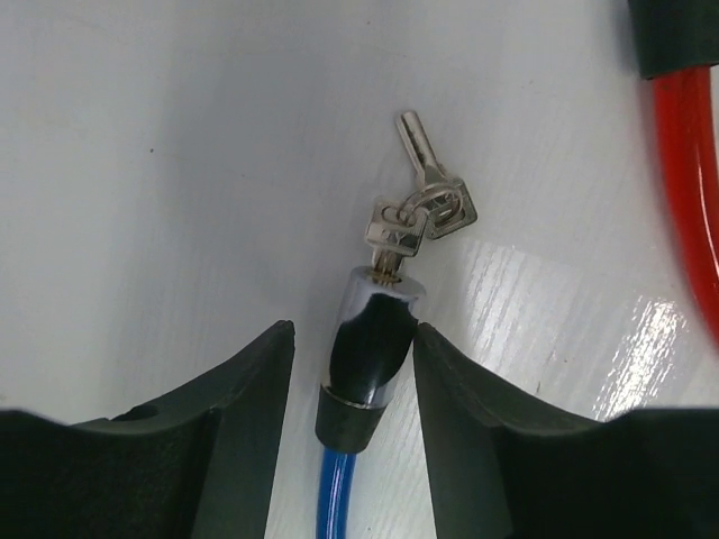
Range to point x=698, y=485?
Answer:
About 3.1 cm from the camera.
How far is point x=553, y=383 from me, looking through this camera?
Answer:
15.5 cm or so.
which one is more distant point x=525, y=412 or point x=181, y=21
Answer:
I think point x=181, y=21.
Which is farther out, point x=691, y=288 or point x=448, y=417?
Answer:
It's point x=691, y=288.
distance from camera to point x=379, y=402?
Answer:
Maybe 13.9 cm.
